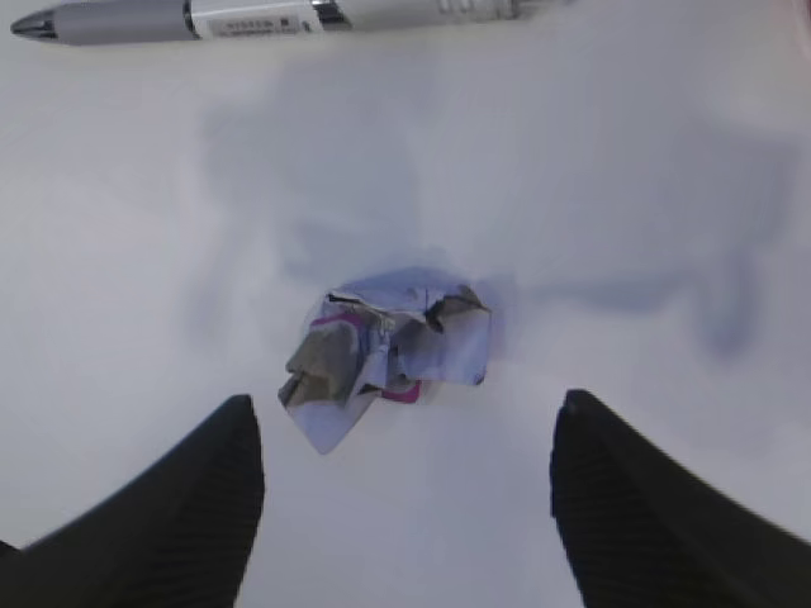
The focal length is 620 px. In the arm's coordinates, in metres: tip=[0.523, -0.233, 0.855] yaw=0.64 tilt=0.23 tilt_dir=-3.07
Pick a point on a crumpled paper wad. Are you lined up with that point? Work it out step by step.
Crumpled paper wad: pixel (382, 356)
Going straight down, the gripper lands at: (428, 333)
Gap right in the picture ~ -0.011 m
Gap up in the picture ~ -0.004 m
Picture right, in the arm's axes = (cos(yaw), sin(yaw)) = (cos(0.64), sin(0.64)) = (0.802, 0.597)
Picture up, in the arm's axes = (-sin(yaw), cos(yaw)) = (-0.597, 0.802)
Move = gap right * picture right + gap up * picture up = -0.011 * (0.802, 0.597) + (-0.004) * (-0.597, 0.802) = (-0.006, -0.010) m
Goal = tip + move = (0.523, -0.233) + (-0.006, -0.010) = (0.517, -0.243) m
Distance to move = sqrt((-0.006)**2 + (-0.010)**2) = 0.012 m
Lined up (within 0.02 m)? 0.012 < 0.02, so yes
